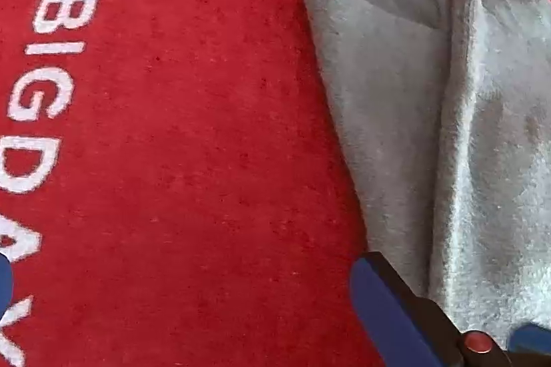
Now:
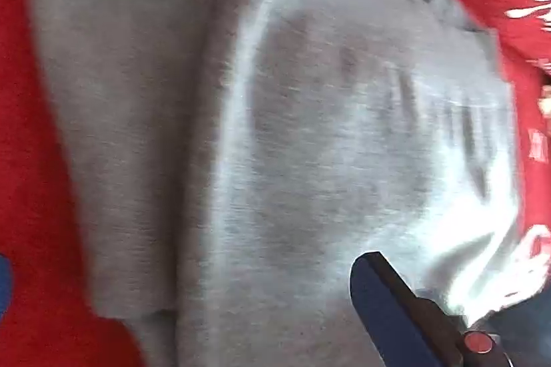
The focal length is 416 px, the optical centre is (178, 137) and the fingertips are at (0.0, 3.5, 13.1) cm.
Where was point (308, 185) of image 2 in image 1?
[509, 221]
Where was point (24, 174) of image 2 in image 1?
[328, 210]
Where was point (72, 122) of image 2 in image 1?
[366, 173]
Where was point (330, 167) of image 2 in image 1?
[523, 207]
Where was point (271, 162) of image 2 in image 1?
[485, 203]
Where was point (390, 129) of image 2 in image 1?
out of view
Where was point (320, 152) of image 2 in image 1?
[516, 196]
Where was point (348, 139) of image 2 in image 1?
[536, 186]
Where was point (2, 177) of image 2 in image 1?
[313, 211]
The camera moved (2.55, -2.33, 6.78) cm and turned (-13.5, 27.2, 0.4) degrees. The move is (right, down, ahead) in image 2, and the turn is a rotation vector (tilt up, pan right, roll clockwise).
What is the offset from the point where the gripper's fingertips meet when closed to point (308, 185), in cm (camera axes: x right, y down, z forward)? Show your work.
Same point in image 1: (509, 221)
Lens distortion: too large to triangulate
Depth by eye ≈ 16.1 cm
Right of the camera ≈ 5.2 cm
Down from the camera ≈ 1.9 cm
Offset = (right, down, depth) − fingertips = (5.2, 1.9, 16.1) − (0.0, 3.5, 13.1) = (5.2, -1.6, 3.0) cm
Would the fingertips close on that exact spot? no
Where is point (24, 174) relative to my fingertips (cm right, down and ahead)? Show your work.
Same point in image 1: (328, 210)
Lens distortion: too large to triangulate
Depth by eye ≈ 12.6 cm
Right of the camera ≈ -4.9 cm
Down from the camera ≈ 1.2 cm
Offset = (right, down, depth) − fingertips = (-4.9, 1.2, 12.6) − (0.0, 3.5, 13.1) = (-4.9, -2.3, -0.5) cm
Would the fingertips close on that exact spot? no
